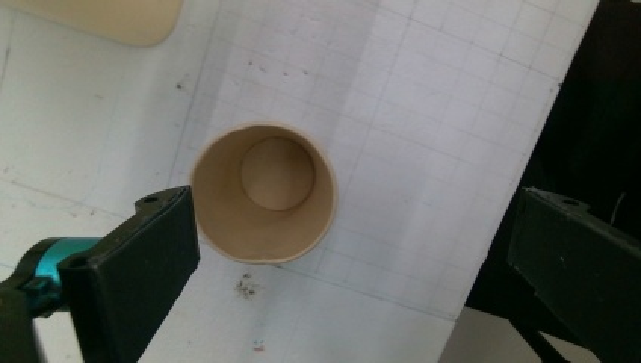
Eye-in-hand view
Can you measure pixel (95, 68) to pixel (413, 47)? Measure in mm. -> 218 millimetres.
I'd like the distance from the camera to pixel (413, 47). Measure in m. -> 0.228 metres.
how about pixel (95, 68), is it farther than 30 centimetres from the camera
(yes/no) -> No.
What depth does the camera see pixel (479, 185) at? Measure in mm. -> 245 millimetres.
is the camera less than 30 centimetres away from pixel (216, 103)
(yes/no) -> Yes.
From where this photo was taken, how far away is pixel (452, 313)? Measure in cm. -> 25.9 centimetres.
